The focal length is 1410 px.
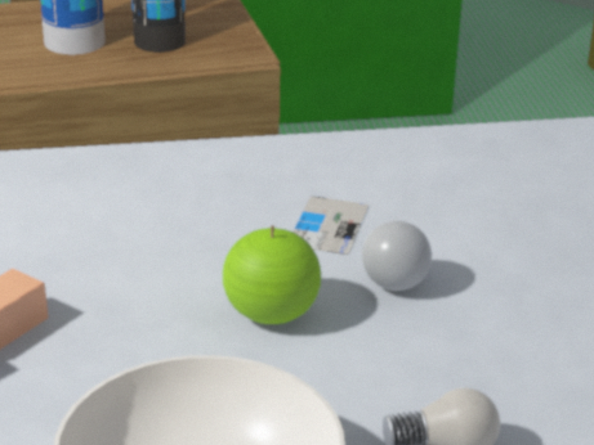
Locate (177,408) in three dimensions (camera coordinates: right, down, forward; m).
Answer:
(-0.083, 0.129, 0.975)

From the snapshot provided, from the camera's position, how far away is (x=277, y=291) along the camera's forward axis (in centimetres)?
105.9

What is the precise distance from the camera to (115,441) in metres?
0.95

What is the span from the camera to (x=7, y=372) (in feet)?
3.42

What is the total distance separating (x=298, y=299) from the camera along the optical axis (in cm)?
106.8

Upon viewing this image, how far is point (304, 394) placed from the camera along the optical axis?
3.123ft

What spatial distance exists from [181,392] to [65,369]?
115 mm

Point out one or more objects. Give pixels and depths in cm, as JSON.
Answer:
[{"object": "bulb", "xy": [447, 425], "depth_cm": 94.4}, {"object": "ball", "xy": [397, 255], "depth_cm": 110.9}]

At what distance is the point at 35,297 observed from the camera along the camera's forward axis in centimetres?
108.0

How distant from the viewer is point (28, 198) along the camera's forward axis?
4.125ft

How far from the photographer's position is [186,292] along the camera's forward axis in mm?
1136

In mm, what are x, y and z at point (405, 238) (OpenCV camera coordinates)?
(86, 13, 1113)
